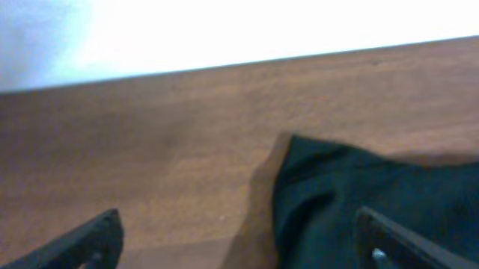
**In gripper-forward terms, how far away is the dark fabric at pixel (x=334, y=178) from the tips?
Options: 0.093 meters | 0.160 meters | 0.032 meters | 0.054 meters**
0.093 meters

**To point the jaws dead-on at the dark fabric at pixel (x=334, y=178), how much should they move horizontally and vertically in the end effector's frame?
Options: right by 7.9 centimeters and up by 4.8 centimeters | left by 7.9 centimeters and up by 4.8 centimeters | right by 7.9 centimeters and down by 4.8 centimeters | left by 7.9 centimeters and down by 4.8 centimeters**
right by 7.9 centimeters and down by 4.8 centimeters

